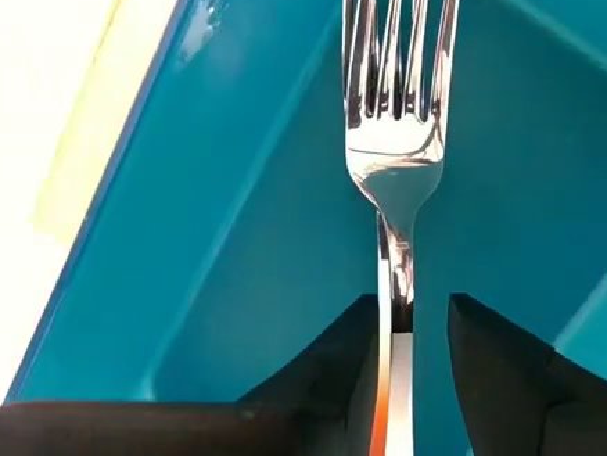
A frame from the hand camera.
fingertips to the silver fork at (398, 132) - 1.7 inches.
